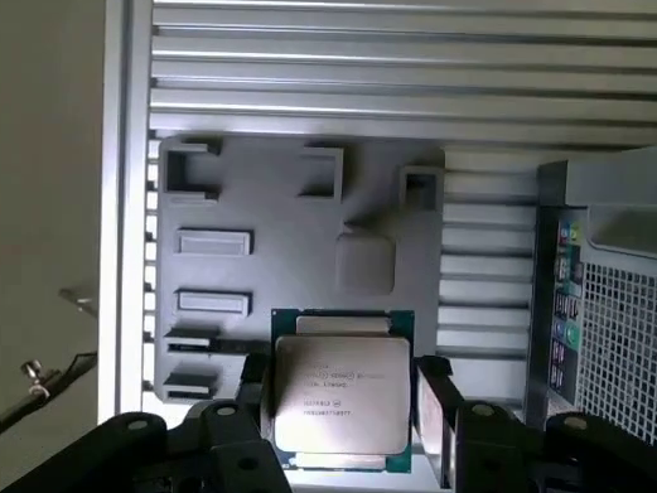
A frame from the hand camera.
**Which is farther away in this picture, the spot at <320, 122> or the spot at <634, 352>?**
spot at <320, 122>

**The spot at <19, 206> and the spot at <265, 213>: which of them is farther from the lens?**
spot at <19, 206>

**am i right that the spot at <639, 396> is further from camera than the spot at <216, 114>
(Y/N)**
N

